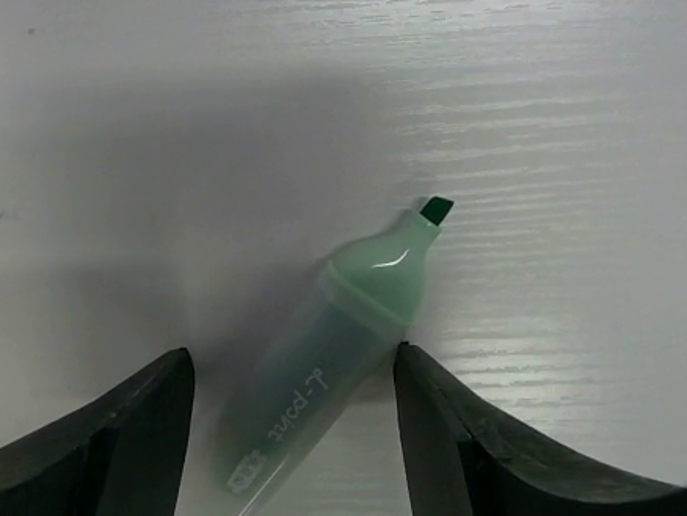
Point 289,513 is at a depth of 16.5 cm.
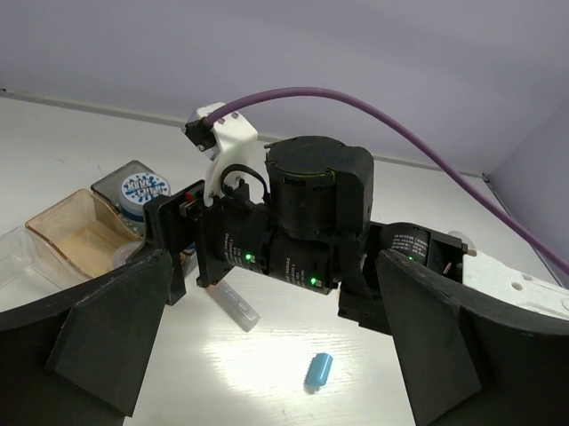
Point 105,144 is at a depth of 57.4 cm.
